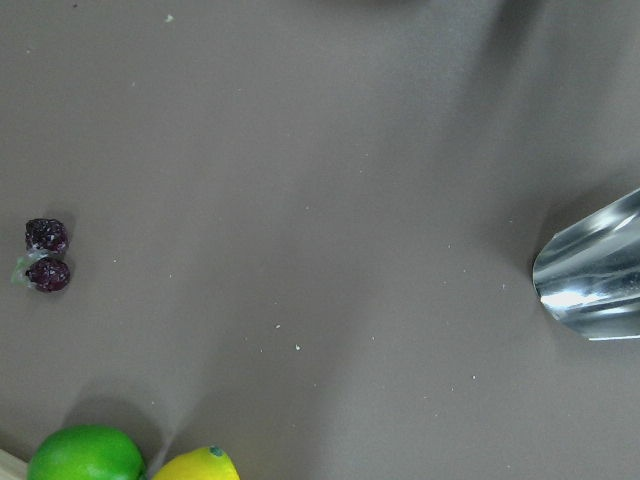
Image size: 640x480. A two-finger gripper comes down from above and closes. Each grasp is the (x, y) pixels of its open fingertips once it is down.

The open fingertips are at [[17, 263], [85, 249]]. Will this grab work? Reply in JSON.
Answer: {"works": true}

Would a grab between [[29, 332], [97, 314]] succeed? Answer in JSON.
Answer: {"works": false, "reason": "misses"}

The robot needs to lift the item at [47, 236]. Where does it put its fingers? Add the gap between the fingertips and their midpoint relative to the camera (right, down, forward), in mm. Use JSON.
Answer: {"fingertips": [[23, 253], [86, 256]], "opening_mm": 46, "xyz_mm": [-186, 12, 323]}

